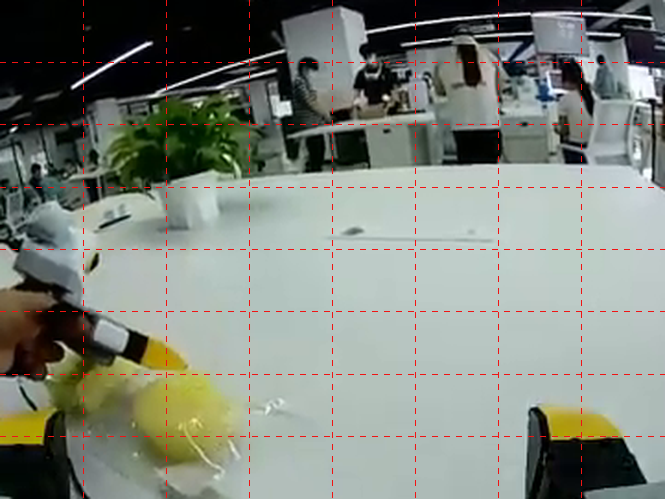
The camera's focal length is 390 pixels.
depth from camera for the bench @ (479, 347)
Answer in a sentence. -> The range from the camera to the bench @ (479, 347) is 34.4 cm.
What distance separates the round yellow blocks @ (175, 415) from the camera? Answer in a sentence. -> Looking through the camera, the round yellow blocks @ (175, 415) are about 25.8 cm away.
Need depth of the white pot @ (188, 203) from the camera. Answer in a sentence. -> As far as I can tell, the white pot @ (188, 203) is 88.5 cm from the camera.
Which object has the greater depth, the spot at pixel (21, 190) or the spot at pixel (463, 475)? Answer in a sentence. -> Between the spot at pixel (463, 475) and the spot at pixel (21, 190), the one that lies farther from the camera is the spot at pixel (21, 190).
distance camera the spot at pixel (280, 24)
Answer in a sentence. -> Along the camera's viewing axis, the spot at pixel (280, 24) is 505.0 cm out.
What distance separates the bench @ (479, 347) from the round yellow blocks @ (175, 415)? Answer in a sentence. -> Going straight from the bench @ (479, 347) to the round yellow blocks @ (175, 415) covers 27.4 cm.
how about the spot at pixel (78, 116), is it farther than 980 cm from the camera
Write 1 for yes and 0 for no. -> 0
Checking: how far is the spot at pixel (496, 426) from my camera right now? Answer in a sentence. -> The estimated depth of the spot at pixel (496, 426) from the camera is 25.1 cm.
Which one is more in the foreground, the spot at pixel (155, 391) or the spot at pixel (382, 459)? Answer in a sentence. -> Between the spot at pixel (155, 391) and the spot at pixel (382, 459), the lens is nearest to the spot at pixel (382, 459).
